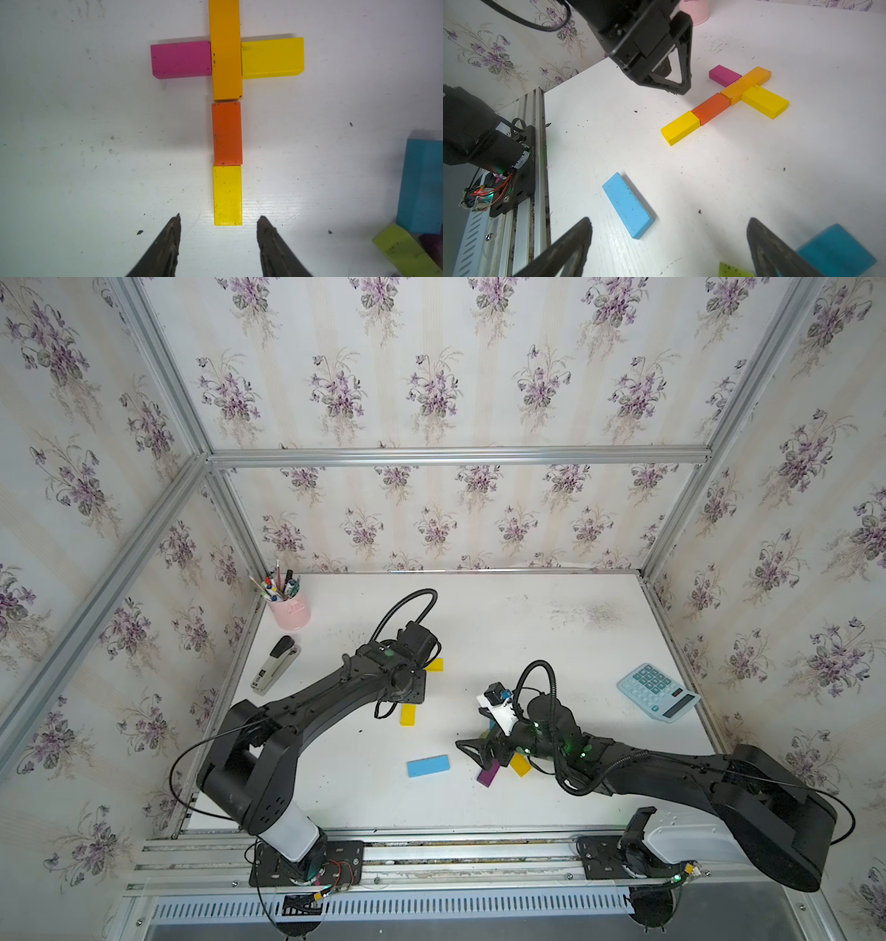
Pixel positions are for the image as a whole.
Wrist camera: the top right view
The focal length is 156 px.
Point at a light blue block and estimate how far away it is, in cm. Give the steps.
Location: (627, 205)
Edges: (607, 181), (645, 231)
Size in pixels = sqrt((645 - 607)**2 + (231 - 181)**2) = 63 px
Actual size ~ 8.6 cm
Depth = focal length * actual size / size in pixels = 156 * 8.6 / 63 = 21.3 cm
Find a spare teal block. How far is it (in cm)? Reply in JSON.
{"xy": [836, 249], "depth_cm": 13.4}
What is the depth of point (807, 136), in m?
0.207
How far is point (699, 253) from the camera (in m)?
0.165
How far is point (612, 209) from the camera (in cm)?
21.8
